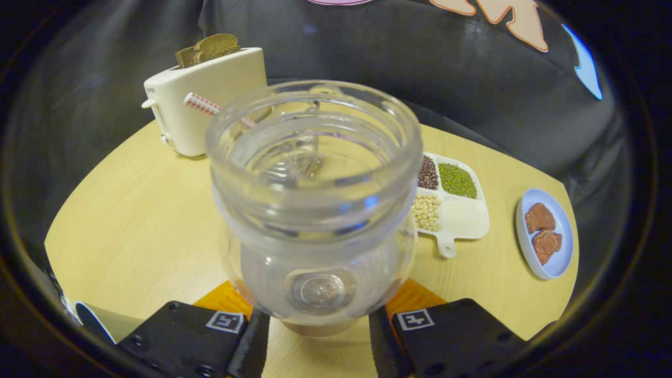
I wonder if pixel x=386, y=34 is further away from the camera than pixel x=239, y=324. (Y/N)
Y
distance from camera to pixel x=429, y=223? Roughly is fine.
22 cm
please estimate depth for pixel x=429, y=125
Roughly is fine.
51 cm
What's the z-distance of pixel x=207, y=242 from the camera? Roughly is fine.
21 cm
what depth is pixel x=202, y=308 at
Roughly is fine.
7 cm
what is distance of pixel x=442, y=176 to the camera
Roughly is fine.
27 cm
